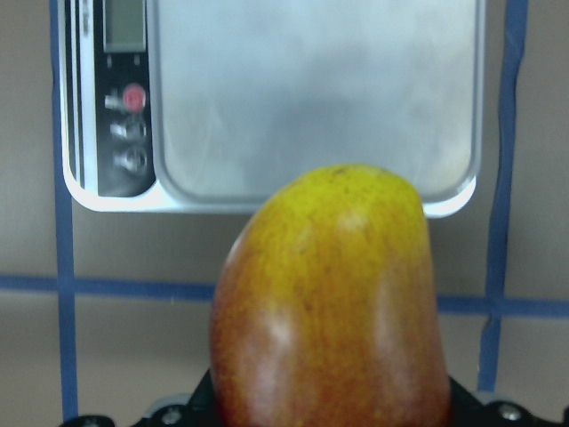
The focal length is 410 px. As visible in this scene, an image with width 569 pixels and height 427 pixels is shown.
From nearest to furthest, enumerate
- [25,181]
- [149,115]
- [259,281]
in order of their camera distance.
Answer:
[259,281] → [149,115] → [25,181]

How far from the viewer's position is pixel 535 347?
221mm

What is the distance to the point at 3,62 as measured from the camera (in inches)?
9.05

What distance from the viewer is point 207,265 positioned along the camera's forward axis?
9.10 inches

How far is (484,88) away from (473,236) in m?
0.076

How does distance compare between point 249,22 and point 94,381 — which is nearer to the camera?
point 249,22

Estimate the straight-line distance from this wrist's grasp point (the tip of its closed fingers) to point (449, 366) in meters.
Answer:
0.104

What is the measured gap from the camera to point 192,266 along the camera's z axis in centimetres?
23.2

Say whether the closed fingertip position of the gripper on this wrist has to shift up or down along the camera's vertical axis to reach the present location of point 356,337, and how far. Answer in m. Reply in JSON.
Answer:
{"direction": "up", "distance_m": 0.027}

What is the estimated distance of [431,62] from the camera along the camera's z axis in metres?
0.177

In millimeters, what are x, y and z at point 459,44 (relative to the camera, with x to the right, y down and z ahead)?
(73, -72, 175)

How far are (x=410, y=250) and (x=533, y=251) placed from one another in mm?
136

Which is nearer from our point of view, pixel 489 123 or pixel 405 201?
pixel 405 201

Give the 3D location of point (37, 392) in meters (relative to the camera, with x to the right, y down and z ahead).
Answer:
(-0.151, 0.107, 0.248)

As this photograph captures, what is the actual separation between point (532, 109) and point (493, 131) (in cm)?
2.1

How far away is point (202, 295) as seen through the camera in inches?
9.19

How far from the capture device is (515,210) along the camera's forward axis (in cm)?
21.5

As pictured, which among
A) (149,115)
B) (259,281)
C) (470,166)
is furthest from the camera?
(149,115)

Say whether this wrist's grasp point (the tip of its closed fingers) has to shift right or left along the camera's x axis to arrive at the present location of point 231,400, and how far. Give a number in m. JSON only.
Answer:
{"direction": "left", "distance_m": 0.027}

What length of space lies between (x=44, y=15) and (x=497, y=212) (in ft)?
0.875

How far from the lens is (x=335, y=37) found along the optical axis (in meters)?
0.179

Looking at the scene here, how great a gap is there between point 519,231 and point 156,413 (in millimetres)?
195

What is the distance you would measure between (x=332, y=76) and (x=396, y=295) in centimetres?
10.9

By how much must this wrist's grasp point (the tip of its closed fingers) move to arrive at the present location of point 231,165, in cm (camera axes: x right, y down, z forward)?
(-3.8, -8.0, 2.9)

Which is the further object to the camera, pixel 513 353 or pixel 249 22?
pixel 513 353

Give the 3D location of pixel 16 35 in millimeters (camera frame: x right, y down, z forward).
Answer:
(-150, -100, 228)

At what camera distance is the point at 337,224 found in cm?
11.3
